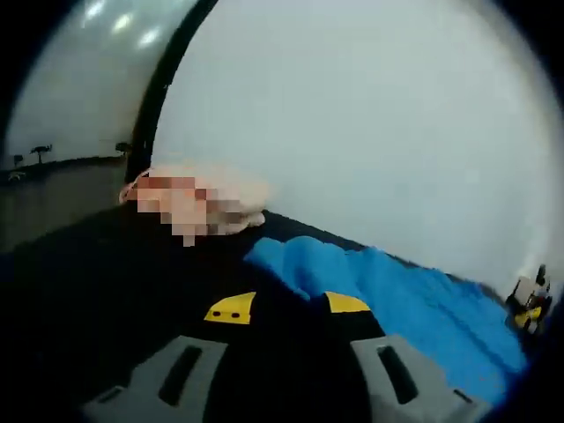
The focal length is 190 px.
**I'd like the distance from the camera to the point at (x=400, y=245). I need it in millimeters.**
Around 389 millimeters

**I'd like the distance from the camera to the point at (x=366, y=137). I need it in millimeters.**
Around 348 millimeters

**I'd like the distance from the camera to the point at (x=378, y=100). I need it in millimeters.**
Around 323 millimeters

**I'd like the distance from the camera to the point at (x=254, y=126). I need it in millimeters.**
Around 369 millimeters

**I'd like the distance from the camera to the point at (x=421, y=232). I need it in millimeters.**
Around 374 millimeters

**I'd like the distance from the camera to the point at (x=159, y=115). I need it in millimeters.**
Around 377 millimeters

